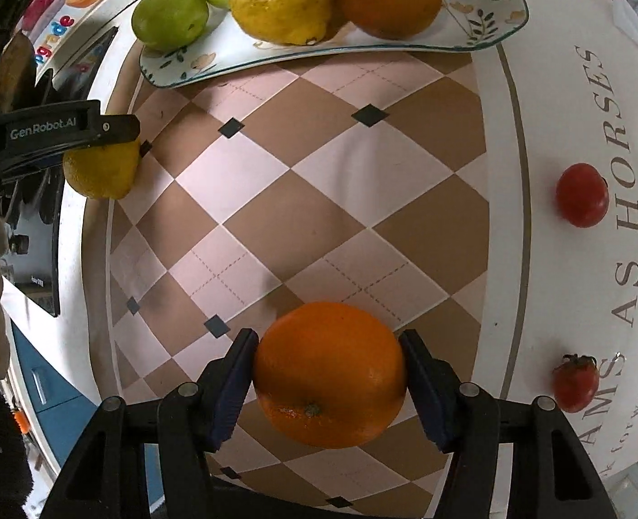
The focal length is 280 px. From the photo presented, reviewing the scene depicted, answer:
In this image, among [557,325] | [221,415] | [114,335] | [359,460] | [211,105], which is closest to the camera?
[221,415]

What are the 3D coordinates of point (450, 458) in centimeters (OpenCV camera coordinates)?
(7.6, 11.6, 11.9)

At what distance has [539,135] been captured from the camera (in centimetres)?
10.5

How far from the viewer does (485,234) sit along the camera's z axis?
117 millimetres

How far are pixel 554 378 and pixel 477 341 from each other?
0.06m

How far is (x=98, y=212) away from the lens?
189 mm

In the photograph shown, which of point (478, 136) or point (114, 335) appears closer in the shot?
point (478, 136)

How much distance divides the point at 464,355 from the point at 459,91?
138mm

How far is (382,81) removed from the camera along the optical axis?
127 millimetres

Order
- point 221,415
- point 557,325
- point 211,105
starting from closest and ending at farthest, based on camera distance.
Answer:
point 221,415 < point 557,325 < point 211,105

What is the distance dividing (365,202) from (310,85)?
0.254 feet

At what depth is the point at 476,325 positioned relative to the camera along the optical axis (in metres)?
0.12

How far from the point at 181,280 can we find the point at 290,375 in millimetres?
111

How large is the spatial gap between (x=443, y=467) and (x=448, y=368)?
0.337 ft

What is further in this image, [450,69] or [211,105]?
[211,105]

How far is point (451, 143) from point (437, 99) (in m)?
0.03

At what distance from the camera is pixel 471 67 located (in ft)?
0.37

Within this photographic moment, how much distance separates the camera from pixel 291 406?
0.272ft

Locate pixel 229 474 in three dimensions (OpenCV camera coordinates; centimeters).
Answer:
(-7.0, 16.2, 15.7)

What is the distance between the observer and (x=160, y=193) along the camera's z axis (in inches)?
6.52

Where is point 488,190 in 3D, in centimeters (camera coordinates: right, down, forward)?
(8.2, -3.4, 11.5)

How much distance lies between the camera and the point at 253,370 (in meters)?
0.10

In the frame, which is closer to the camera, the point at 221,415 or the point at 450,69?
the point at 221,415
